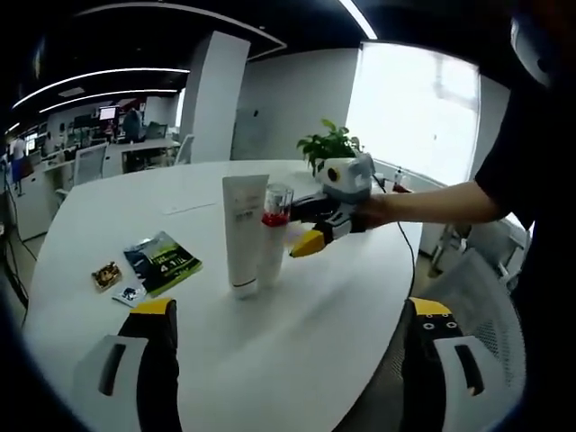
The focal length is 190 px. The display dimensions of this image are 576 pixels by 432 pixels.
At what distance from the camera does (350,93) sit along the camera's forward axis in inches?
85.33

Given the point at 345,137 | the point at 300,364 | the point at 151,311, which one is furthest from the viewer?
the point at 345,137

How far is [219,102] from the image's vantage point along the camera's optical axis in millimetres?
2429

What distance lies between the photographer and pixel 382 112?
6.620ft

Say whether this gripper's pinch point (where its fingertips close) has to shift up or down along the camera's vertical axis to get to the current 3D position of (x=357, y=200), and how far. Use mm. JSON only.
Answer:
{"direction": "up", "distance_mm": 76}

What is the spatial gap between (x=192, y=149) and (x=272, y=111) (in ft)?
5.057

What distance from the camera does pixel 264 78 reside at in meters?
2.958

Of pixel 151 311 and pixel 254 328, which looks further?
pixel 254 328

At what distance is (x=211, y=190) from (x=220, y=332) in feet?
1.825

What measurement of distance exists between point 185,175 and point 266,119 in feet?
9.250

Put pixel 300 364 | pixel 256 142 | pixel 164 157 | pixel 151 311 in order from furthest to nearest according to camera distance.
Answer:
pixel 256 142 > pixel 164 157 > pixel 300 364 > pixel 151 311

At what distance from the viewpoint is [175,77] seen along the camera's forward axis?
3.843 meters

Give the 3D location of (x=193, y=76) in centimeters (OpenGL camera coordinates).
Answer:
(-157.2, 223.3, -214.4)

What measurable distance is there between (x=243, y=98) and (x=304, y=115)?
1.652 metres

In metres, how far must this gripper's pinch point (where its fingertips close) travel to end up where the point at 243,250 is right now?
0.123

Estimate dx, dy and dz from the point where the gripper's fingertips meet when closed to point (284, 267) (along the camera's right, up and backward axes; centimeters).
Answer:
(-1.1, -5.0, -23.3)

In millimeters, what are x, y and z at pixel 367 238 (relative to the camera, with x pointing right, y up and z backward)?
(224, -65, -528)

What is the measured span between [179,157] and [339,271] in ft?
6.055

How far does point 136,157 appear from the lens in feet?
8.259

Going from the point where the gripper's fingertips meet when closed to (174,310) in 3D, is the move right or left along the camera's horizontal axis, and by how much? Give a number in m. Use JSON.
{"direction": "left", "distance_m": 0.072}

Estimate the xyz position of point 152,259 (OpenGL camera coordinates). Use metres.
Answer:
(-0.263, -0.083, -0.282)

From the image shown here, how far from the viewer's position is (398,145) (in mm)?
2020

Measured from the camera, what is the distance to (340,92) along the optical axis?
88.39 inches

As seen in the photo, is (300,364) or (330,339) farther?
(330,339)

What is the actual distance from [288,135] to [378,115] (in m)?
1.484

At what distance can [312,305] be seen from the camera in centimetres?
28.1

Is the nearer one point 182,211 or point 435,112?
point 182,211
